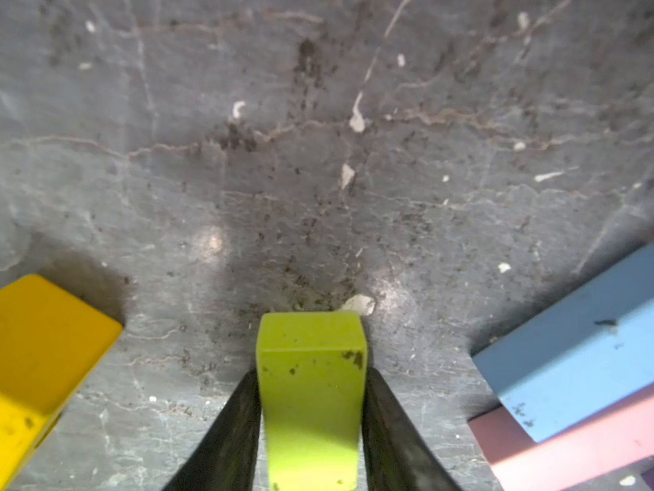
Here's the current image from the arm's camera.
What's the as-the-crow-flies distance from the surface at column 384, row 129 to the surface at column 91, row 41? A rough figure will do. 7 cm
What's the as-the-crow-flies distance from the surface at column 127, row 202 to the surface at column 517, row 409? A rough figure will do. 12 cm
What's the as-the-crow-flies distance from the surface at column 272, row 149 to the surface at column 221, row 467? A rough figure will do. 7 cm
What's the camera depth reading for the surface at column 384, row 129? A rough figure will do. 7 cm
